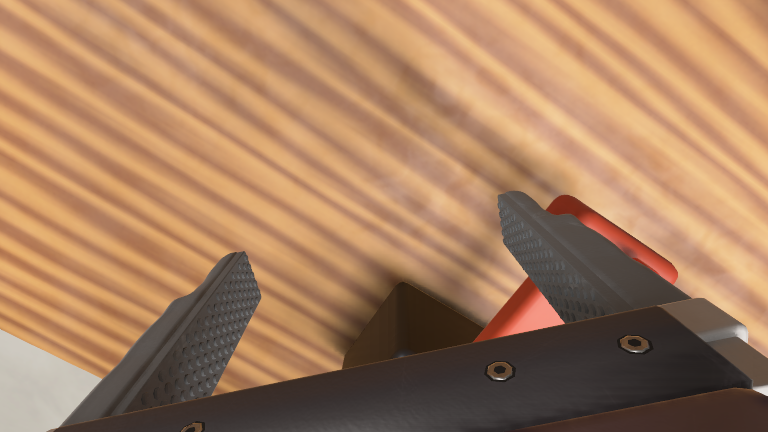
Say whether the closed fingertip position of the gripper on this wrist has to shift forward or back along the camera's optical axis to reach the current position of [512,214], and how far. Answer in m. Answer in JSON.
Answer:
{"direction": "back", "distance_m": 0.028}

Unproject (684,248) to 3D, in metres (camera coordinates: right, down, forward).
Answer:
(0.248, 0.027, 0.348)

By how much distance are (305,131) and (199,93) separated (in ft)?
0.28

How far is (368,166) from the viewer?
1.096 feet

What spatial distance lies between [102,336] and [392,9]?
386 millimetres

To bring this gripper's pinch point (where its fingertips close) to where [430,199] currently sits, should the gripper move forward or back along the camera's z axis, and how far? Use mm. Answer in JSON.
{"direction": "forward", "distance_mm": 156}

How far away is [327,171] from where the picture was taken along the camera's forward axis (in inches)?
13.25

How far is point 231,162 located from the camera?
337 mm

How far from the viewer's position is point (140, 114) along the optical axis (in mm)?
327

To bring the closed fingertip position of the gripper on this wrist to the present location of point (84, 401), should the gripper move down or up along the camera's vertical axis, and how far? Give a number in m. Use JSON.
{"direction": "down", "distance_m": 0.031}

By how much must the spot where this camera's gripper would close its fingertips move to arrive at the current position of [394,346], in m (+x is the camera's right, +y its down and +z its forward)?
(0.011, 0.073, 0.094)

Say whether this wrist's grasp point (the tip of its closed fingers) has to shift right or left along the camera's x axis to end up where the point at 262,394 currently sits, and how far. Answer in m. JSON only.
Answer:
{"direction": "left", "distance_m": 0.017}

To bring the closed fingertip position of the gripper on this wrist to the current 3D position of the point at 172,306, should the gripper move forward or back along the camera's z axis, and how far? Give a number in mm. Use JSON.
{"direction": "back", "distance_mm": 42}

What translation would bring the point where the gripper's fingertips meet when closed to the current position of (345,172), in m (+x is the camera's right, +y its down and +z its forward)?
(-0.027, -0.049, 0.151)

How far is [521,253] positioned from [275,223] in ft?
0.79

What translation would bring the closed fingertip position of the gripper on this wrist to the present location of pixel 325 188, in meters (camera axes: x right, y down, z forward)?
(-0.044, -0.036, 0.156)

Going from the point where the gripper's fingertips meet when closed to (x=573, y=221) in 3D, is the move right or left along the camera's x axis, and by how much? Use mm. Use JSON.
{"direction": "right", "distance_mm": 65}

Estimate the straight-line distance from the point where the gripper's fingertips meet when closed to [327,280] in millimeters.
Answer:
193

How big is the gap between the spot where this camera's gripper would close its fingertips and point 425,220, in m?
0.17

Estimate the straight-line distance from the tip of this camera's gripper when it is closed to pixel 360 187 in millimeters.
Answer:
160
